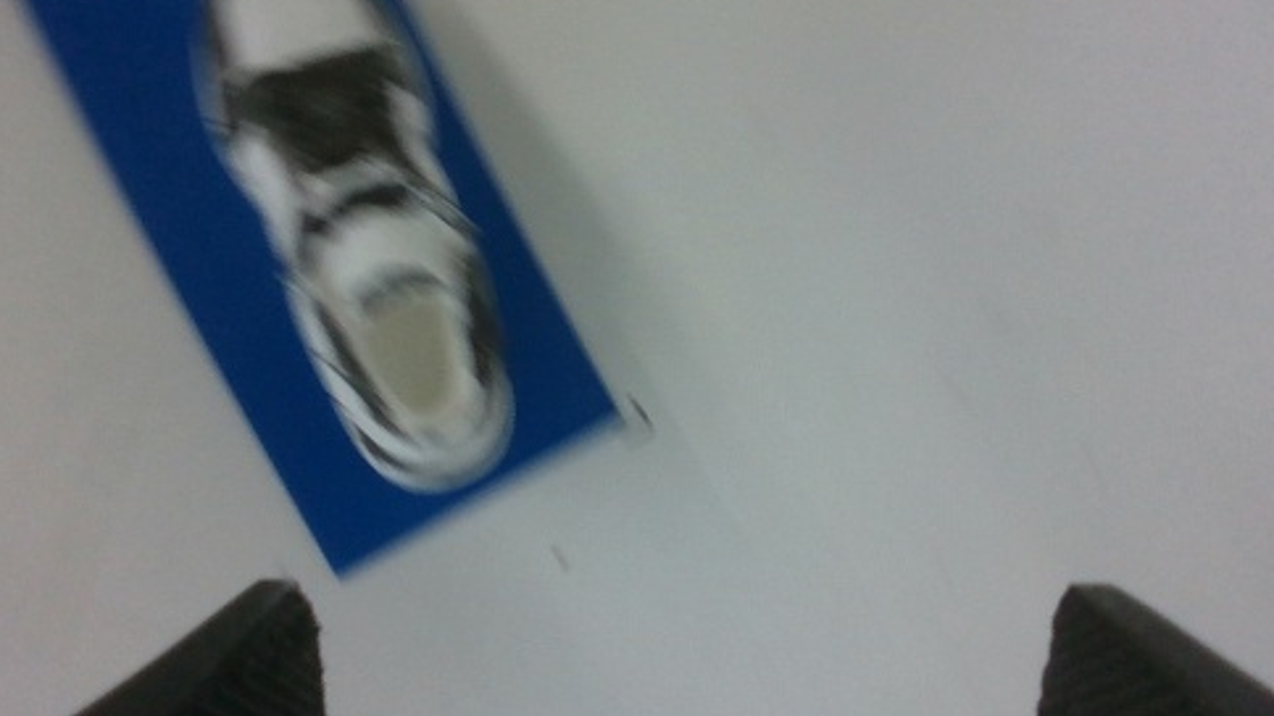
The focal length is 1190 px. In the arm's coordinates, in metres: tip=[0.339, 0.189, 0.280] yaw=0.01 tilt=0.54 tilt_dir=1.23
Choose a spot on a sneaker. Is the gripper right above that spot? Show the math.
Sneaker: at (351, 272)
Spot straight below the gripper: (475, 572)
Offset right in the picture ≈ -0.038 m
Offset up in the picture ≈ 0.076 m
Picture right, in the arm's axes = (cos(yaw), sin(yaw)) = (cos(0.01), sin(0.01)) = (1.000, 0.010)
Picture up, in the arm's axes = (-sin(yaw), cos(yaw)) = (-0.010, 1.000)
Move = offset right * picture right + offset up * picture up = -0.038 * (1.000, 0.010) + 0.076 * (-0.010, 1.000) = (-0.039, 0.076) m
New position = tip + move = (0.339, 0.189) + (-0.039, 0.076) = (0.300, 0.265) m
Distance to move = sqrt((-0.039)^2 + 0.076^2) = 0.085 m
Lined up (within 0.02 m)? 0.085 >= 0.02, so no
